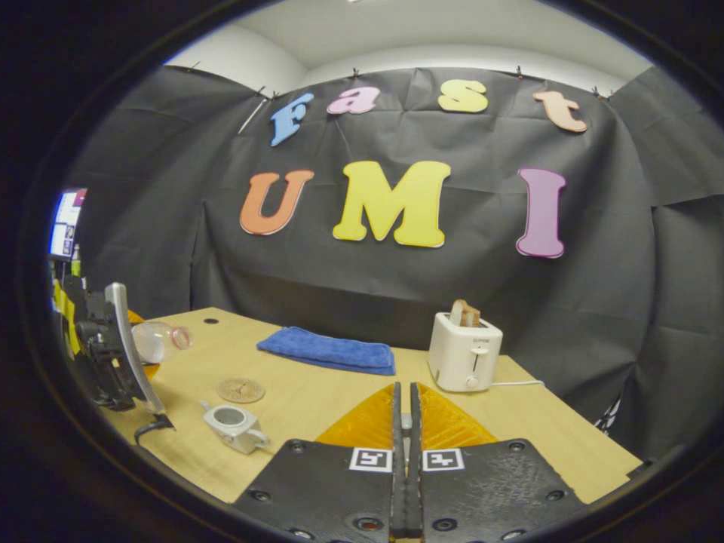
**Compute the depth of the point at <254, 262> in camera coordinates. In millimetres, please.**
It's 888 mm away.

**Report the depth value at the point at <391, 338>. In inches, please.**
Roughly 29.0 in from the viewpoint.

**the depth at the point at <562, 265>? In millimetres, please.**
Roughly 514 mm.

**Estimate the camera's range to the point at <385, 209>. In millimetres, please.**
I'd say 727 mm.

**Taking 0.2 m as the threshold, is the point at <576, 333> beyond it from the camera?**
yep

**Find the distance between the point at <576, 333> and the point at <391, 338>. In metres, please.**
0.570 m or so.

